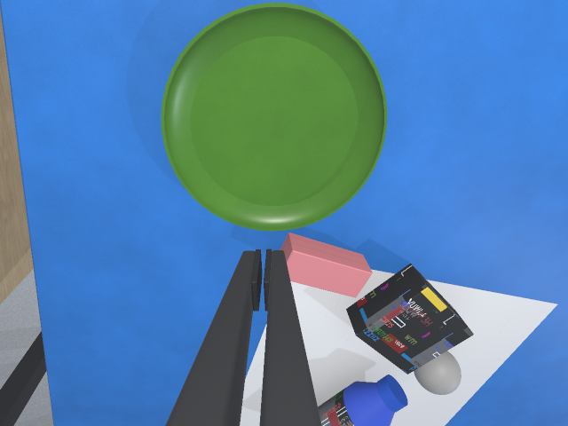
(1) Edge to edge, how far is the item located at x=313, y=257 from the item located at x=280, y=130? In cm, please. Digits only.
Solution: 1.0
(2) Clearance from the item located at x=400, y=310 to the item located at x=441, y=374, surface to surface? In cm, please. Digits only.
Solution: 1.2
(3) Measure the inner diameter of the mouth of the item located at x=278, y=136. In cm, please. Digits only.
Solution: 13.1
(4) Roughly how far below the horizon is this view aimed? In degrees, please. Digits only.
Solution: 60
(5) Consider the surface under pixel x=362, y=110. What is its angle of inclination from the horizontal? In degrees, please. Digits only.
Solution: 24
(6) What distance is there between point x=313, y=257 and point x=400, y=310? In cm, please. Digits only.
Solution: 8.8
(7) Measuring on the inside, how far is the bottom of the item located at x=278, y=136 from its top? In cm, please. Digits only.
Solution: 1.0
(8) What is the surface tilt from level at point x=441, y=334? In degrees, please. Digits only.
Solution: 0
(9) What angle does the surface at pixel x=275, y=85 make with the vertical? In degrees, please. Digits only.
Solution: 90
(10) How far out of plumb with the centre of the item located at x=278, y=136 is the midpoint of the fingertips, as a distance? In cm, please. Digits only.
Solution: 3.7
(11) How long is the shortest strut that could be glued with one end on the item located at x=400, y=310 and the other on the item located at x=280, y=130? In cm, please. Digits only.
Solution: 9.3
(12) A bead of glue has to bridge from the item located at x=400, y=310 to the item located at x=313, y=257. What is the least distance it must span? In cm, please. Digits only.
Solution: 2.8
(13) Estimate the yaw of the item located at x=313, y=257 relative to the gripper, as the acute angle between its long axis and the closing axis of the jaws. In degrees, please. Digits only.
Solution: 24
